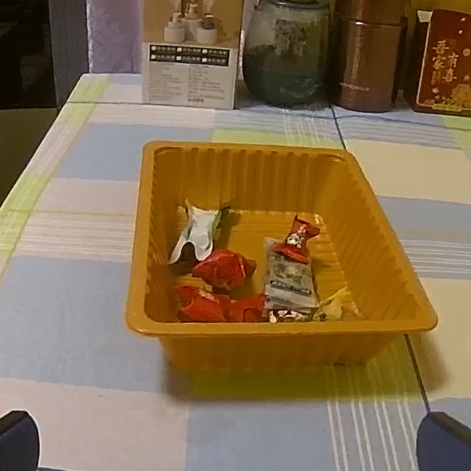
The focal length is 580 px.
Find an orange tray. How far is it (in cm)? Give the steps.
Pixel: (400, 259)
Edge pixels: (132, 254), (411, 265)
Size in pixels = sqrt((411 - 132)**2 + (265 - 254)**2) = 279 px
True size ~ 21.3 cm
Distance from the camera = focal length * true size / size in pixels = 580 * 21.3 / 279 = 44.3 cm
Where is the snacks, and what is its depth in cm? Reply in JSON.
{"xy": [245, 270], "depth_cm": 50.2}
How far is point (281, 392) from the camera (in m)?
0.411
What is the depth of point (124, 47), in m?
1.692
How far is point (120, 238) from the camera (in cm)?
54.3
